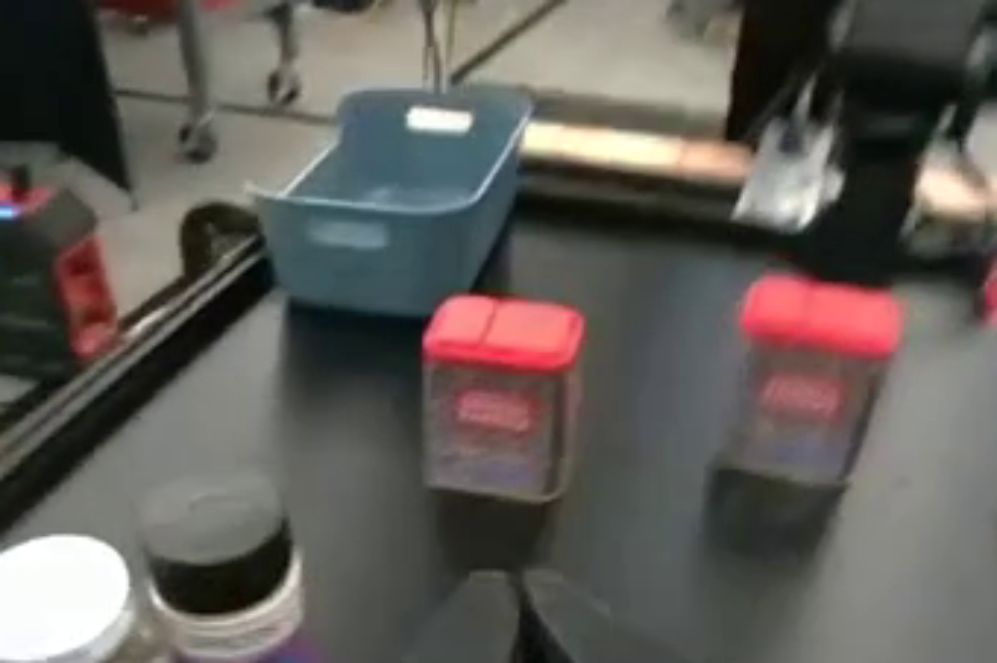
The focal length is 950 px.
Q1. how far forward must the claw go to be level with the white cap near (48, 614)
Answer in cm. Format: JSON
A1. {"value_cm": 12.8}

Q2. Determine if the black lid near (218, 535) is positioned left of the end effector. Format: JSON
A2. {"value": true}

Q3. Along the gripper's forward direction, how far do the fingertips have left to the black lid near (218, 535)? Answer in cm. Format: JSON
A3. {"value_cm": 15.0}

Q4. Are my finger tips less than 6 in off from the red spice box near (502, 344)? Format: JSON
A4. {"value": false}

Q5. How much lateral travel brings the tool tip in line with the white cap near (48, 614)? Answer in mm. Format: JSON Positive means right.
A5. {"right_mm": -114}

